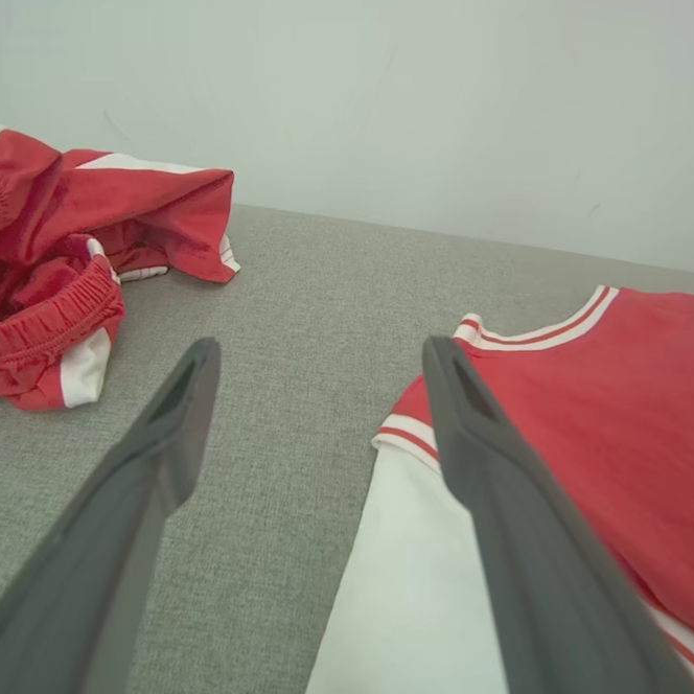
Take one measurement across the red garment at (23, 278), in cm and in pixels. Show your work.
True size ≈ 12.0 cm
Endpoints: (0, 395), (50, 148)
Size in pixels = √((50 − 0)² + (395 − 148)²) = 252 px
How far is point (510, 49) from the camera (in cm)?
50.4
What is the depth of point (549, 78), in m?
0.515
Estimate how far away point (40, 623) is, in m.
0.056
